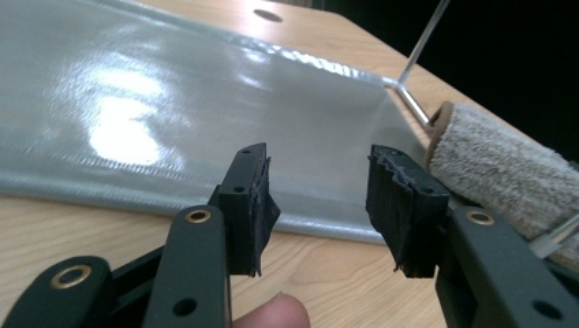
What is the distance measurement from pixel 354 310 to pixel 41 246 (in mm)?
142

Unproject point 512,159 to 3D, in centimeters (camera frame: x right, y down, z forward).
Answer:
(17.2, -0.4, 22.6)

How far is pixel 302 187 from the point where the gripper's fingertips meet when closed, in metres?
0.09

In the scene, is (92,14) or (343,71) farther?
(343,71)

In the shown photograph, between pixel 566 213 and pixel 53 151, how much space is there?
1.093 feet

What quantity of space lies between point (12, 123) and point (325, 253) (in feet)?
0.62

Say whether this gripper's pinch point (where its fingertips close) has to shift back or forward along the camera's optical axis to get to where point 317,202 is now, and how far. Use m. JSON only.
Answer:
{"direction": "forward", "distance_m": 0.081}

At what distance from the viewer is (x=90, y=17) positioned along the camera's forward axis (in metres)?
0.28

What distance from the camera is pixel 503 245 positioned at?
0.06 m

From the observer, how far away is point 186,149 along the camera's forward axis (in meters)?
0.19

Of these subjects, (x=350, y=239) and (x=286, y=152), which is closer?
(x=350, y=239)

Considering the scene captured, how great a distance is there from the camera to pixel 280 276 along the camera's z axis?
0.15 m

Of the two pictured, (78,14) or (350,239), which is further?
(78,14)

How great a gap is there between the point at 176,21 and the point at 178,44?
0.191 feet

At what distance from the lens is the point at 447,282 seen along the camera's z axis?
72mm

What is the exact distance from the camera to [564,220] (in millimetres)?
213

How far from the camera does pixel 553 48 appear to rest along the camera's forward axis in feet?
2.48

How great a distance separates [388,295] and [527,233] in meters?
0.15

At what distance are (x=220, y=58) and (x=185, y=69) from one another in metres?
0.05

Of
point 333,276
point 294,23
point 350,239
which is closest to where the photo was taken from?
point 333,276

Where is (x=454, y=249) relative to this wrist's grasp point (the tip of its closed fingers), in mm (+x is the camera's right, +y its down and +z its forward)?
(28, 18, -43)

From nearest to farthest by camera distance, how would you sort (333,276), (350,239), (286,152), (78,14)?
(333,276) < (350,239) < (286,152) < (78,14)

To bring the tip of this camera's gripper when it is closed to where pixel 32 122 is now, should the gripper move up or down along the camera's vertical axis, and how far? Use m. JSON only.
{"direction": "up", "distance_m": 0.026}

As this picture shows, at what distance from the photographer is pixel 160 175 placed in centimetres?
17.0

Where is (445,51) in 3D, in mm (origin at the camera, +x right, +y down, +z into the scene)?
(514, -372, 968)

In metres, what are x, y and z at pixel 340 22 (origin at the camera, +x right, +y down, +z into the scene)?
(0.104, -0.288, 0.600)

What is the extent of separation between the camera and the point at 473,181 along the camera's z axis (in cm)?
23.4
